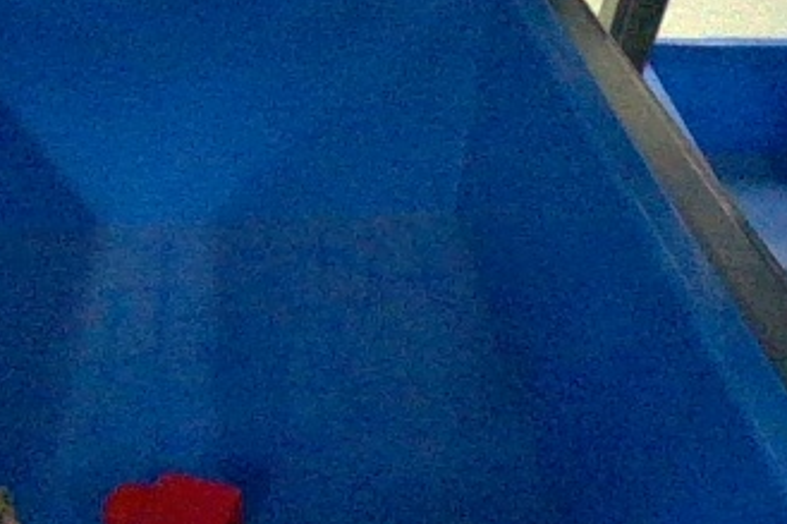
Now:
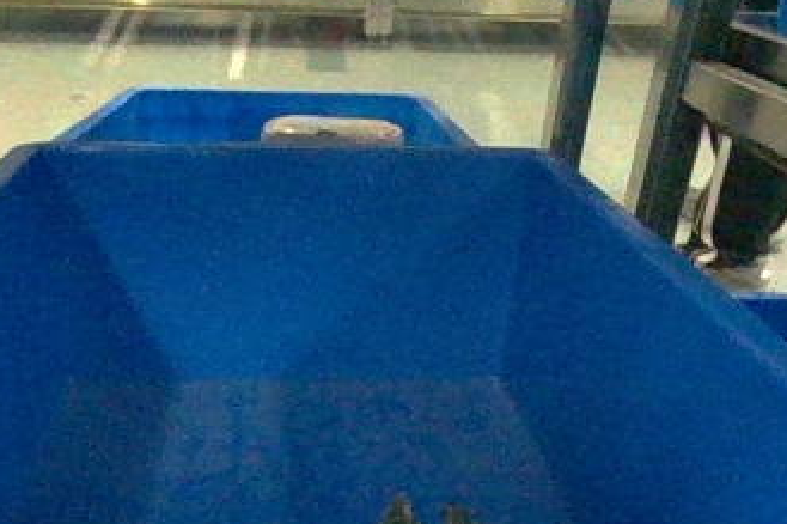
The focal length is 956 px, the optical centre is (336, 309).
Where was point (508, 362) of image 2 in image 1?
[462, 200]
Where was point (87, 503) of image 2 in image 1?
[1, 397]
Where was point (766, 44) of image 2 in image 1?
out of view
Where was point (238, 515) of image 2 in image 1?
[161, 407]
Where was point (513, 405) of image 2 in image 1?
[465, 250]
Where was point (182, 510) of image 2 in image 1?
[102, 403]
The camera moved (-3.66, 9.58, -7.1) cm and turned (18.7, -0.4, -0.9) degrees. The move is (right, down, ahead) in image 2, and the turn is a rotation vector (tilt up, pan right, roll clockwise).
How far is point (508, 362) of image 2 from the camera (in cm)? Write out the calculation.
Match in image 1: (462, 200)
Lens distortion: small
With the camera's turn undone = (462, 200) rotated by (-18.7, 0.4, 0.9) degrees = (470, 518)
Disparity in y = 518 - 362 = 156 px
Pixels from centre = 518 - 309 = 209 px
Depth = (focal length × move down - pixels from centre × move ahead) / disparity = (956 × 9.58 - 209 × (-7.1)) / 156 = (9158.48 - (-1483.9)) / 156 = 10642.38 / 156 = 68.2 cm
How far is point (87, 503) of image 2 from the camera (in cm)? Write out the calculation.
Match in image 1: (1, 397)
Lens distortion: small
With the camera's turn undone = (1, 397) rotated by (-18.7, 0.4, 0.9) degrees = (-25, 727)
Disparity in y = 727 - 503 = 224 px
Pixels from centre = 727 - 309 = 418 px
Depth = (focal length × move down - pixels from centre × move ahead) / disparity = (956 × 9.58 - 418 × (-7.1)) / 224 = (9158.48 - (-2967.8)) / 224 = 12126.28 / 224 = 54.1 cm
